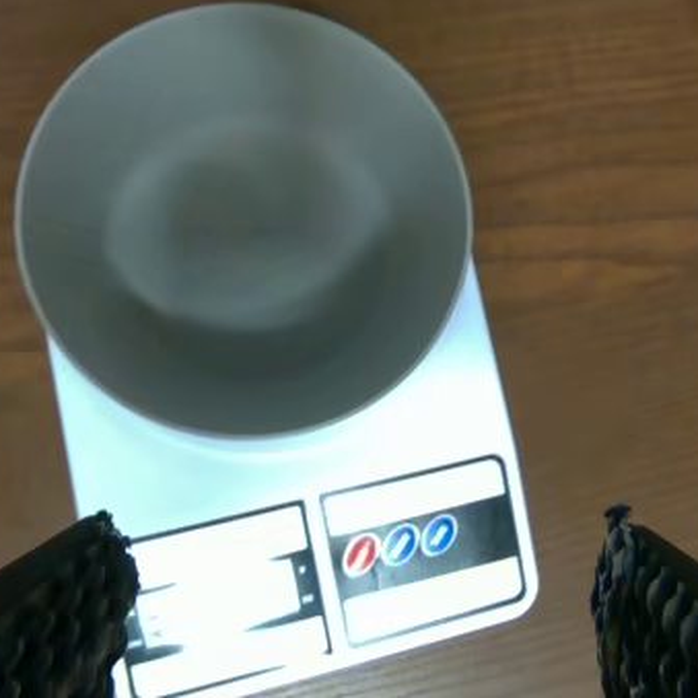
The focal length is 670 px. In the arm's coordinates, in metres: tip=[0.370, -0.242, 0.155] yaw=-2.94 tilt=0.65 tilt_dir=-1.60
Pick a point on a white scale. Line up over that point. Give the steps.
White scale: at (334, 546)
Spot straight below the gripper: (296, 493)
Offset right in the picture ~ 0.014 m
Offset up in the picture ~ -0.018 m
Picture right, in the arm's axes = (cos(yaw), sin(yaw)) = (cos(-2.94), sin(-2.94)) = (-0.980, -0.200)
Picture up, in the arm's axes = (-sin(yaw), cos(yaw)) = (0.200, -0.980)
Move = offset right * picture right + offset up * picture up = 0.014 * (-0.980, -0.200) + (-0.018) * (0.200, -0.980) = (-0.017, 0.015) m
New position = tip + move = (0.370, -0.242) + (-0.017, 0.015) = (0.353, -0.227) m
Length of the move = sqrt((-0.017)**2 + 0.015**2) = 0.023 m
Lined up before the move (within 0.02 m)? 0.023 >= 0.02, so no
